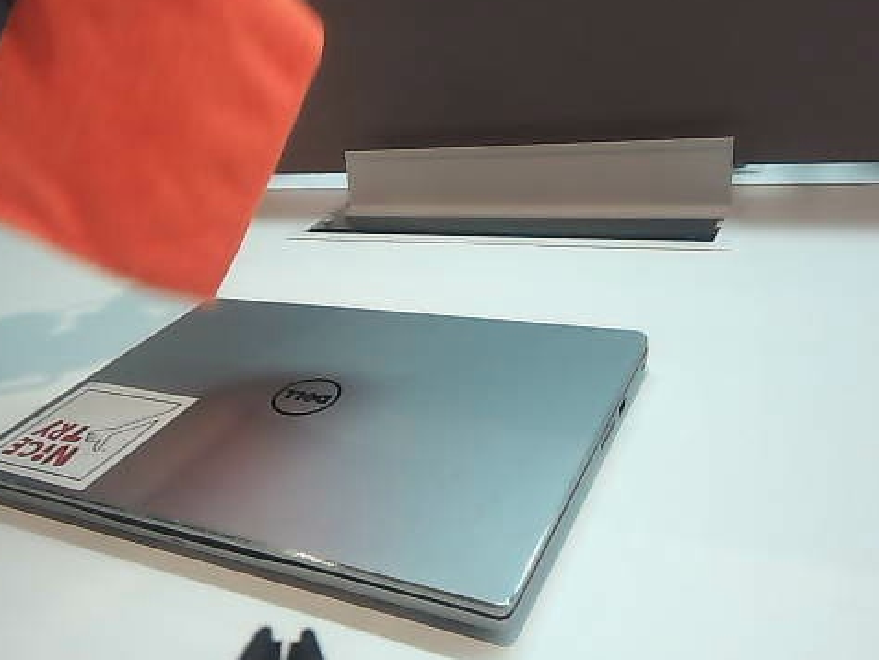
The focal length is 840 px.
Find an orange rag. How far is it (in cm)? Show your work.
Pixel: (157, 56)
Edge pixels: (4, 32), (290, 130)
Size in pixels = √((290 - 4)² + (130 - 32)²) = 302 px
Real size ≈ 15.2 cm
Depth = focal length × real size / size in pixels = 840 × 15.2 / 302 = 42.3 cm
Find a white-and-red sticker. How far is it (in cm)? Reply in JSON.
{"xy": [67, 447], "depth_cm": 45.6}
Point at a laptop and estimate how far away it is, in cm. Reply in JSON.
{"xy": [382, 459], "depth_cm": 39.7}
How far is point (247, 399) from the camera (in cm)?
47.3
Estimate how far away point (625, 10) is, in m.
0.707
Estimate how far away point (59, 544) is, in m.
0.407
